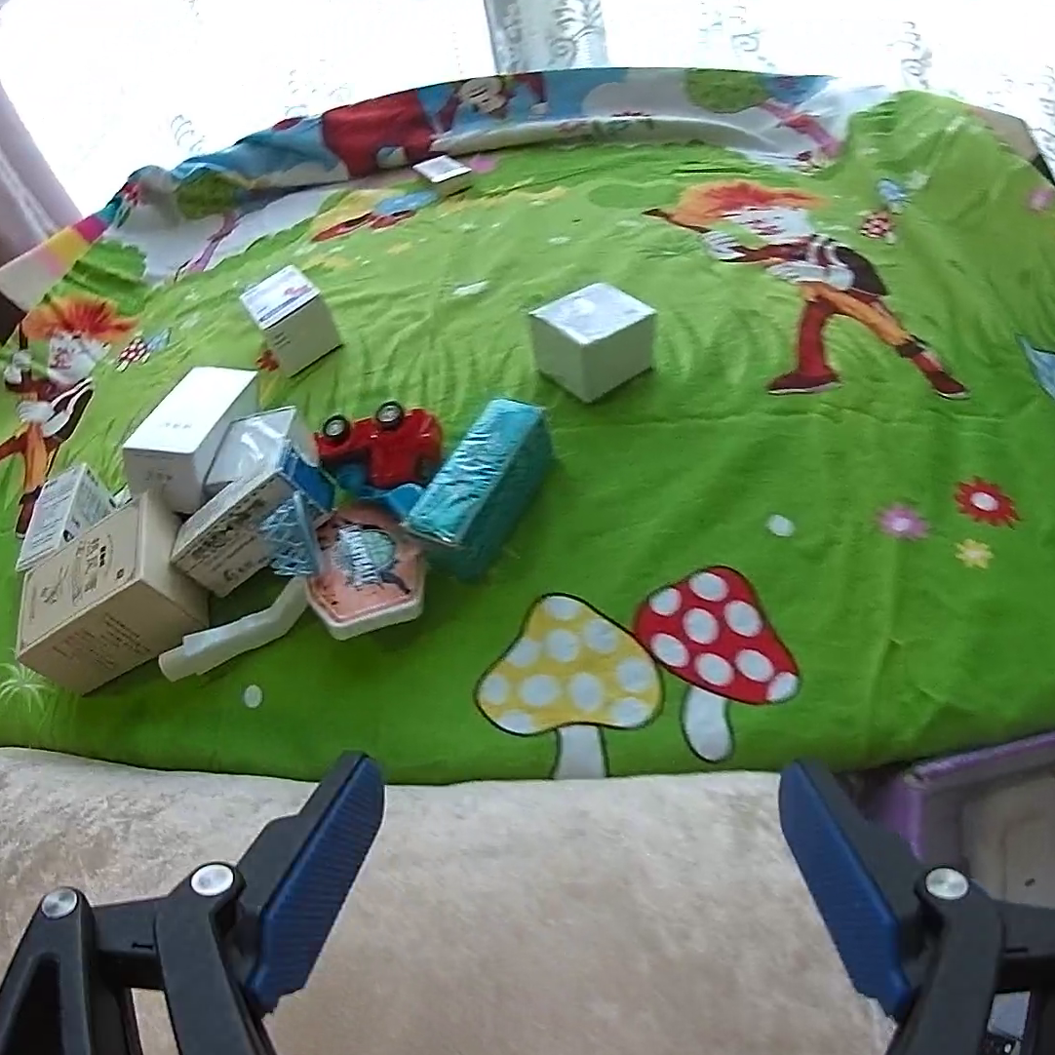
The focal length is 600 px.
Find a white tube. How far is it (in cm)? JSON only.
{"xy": [233, 639], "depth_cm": 22.1}
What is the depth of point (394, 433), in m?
0.23
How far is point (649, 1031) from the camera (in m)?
0.10
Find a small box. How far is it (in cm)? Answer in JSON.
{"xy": [292, 317], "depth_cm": 28.3}
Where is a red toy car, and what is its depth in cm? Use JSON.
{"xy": [379, 444], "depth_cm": 23.5}
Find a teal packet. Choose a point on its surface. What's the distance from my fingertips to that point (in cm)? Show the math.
Where the fingertips would meet: pixel (587, 761), depth ≈ 12.9 cm
Teal packet: pixel (482, 488), depth ≈ 21.7 cm
Ahead = object depth − fingertip depth = 21.7 − 12.9 = 8.8 cm
Right of the fingertips ≈ -3.8 cm
Down from the fingertips ≈ -7.6 cm
Total distance = √(ahead² + right² + down²) = √(8.8² + (-3.8)² + (-7.6)²) = 12.2 cm
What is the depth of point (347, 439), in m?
0.23
